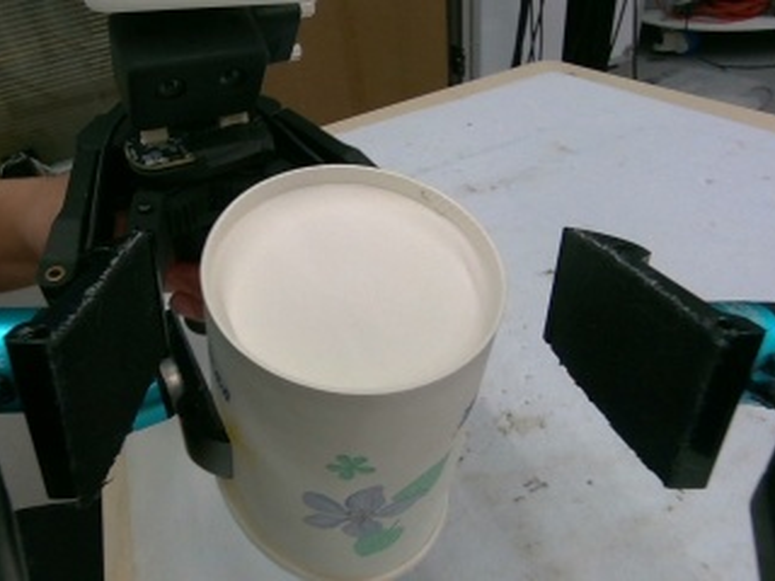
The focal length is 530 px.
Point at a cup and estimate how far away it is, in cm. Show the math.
Pixel: (352, 272)
Edge pixels: (211, 371), (483, 371)
Apparent span = 483 - 211 = 272 px
Physical span ~ 4.9 cm
Depth = focal length * physical span / apparent span = 530 * 4.9 / 272 = 9.5 cm
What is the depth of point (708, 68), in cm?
212.0
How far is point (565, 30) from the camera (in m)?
1.27
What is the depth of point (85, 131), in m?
0.17
